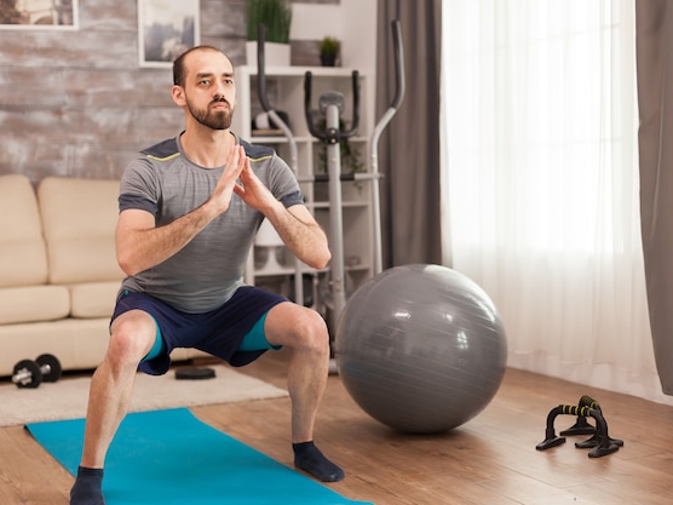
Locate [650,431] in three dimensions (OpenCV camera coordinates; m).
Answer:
(1.07, 0.61, 3.71)

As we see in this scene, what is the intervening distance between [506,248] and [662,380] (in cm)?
122

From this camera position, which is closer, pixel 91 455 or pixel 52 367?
pixel 91 455

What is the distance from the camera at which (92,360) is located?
5.15 metres

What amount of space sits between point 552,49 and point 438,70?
89 centimetres

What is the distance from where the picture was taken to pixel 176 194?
3118 millimetres

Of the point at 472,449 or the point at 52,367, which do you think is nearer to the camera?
the point at 472,449

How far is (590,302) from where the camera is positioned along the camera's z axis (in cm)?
451

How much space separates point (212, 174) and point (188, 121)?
18 cm

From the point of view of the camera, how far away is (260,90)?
4947mm

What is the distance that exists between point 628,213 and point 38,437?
236 cm

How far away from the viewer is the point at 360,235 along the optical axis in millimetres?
6304

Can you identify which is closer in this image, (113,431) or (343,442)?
(113,431)

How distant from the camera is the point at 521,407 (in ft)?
13.7

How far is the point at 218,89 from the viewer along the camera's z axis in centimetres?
310

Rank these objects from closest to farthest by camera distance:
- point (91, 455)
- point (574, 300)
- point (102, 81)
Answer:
point (91, 455) → point (574, 300) → point (102, 81)

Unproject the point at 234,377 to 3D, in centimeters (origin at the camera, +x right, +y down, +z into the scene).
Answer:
(-46, 57, 495)

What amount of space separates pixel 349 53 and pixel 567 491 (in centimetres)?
393

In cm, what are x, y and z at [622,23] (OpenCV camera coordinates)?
(111, -89, 421)

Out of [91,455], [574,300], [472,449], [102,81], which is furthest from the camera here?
[102,81]

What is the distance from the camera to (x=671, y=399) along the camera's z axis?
4.15m

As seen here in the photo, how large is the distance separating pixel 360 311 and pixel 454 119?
2.04m

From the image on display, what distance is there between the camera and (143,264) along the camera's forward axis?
2.96 m
